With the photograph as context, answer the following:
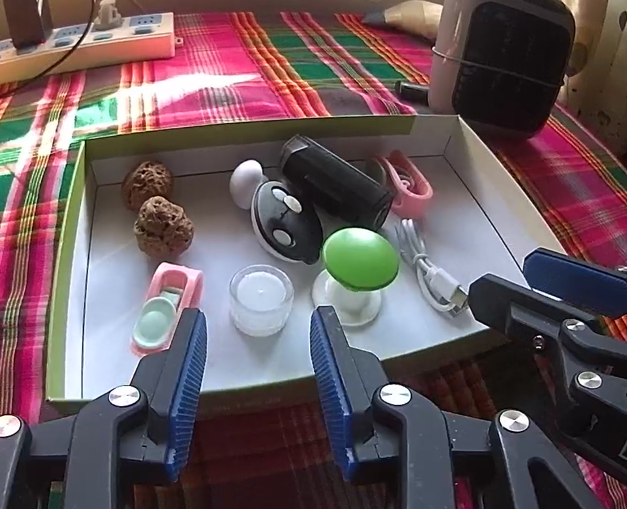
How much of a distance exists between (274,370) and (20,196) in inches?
7.29

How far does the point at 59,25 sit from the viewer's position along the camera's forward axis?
0.404 meters

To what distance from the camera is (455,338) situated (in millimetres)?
144

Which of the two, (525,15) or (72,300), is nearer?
(72,300)

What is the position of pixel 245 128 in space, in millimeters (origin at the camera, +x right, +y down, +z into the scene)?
(-37, -69, 211)

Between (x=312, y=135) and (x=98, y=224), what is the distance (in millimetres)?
132

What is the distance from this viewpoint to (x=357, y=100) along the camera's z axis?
30.9 cm

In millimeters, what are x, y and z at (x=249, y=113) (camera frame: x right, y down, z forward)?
(-45, -103, 279)

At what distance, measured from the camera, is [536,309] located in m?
0.121

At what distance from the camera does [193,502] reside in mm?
124

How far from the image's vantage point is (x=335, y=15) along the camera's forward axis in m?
0.465

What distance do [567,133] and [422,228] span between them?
0.275 metres

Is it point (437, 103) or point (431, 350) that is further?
point (437, 103)

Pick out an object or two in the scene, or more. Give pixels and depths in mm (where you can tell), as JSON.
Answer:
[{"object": "pink-and-mint case", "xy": [167, 305], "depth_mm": 148}, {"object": "black charger", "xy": [26, 14], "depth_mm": 256}, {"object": "small clear candle cup", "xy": [261, 299]}, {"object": "black remote", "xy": [285, 224], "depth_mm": 189}, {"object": "black cylinder", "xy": [334, 185], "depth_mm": 204}]

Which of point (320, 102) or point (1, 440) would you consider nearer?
point (1, 440)

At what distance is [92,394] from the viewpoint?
0.138 metres

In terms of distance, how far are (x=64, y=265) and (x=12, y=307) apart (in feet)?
0.162

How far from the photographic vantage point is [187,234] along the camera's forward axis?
17.7 centimetres
